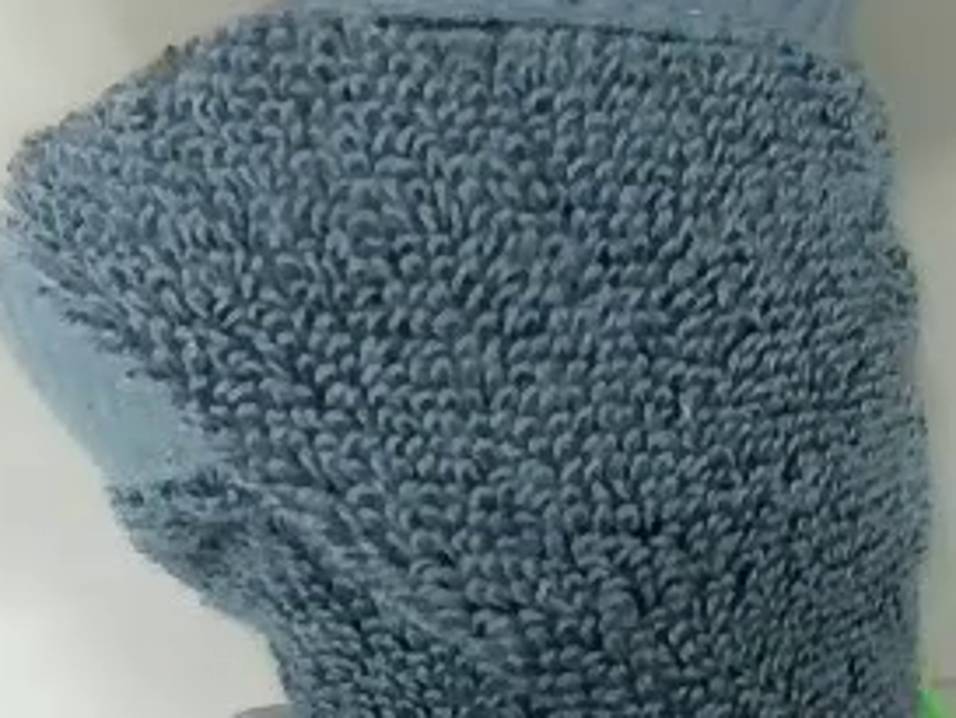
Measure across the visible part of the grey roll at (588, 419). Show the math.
Real span ≈ 6.4 cm
Edges: (106, 483), (915, 377)
Span in the image = √((915 − 106)² + (483 − 377)²) = 816 px
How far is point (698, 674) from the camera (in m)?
0.090
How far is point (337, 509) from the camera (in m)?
0.086
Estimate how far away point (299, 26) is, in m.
0.088
